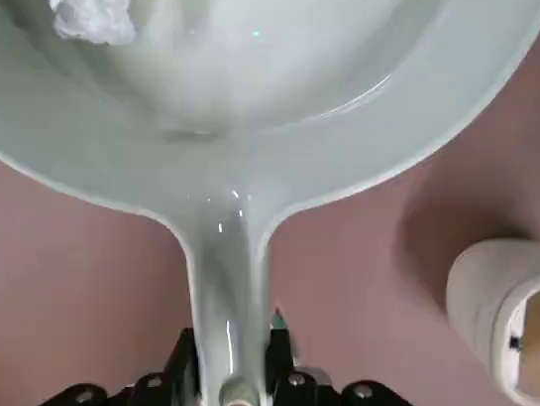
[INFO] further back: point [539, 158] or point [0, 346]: Point [0, 346]
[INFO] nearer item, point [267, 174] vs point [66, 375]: Point [267, 174]
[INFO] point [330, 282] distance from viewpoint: 47 centimeters
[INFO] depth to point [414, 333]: 47 centimeters
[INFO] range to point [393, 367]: 48 centimeters
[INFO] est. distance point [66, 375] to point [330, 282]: 38 centimeters
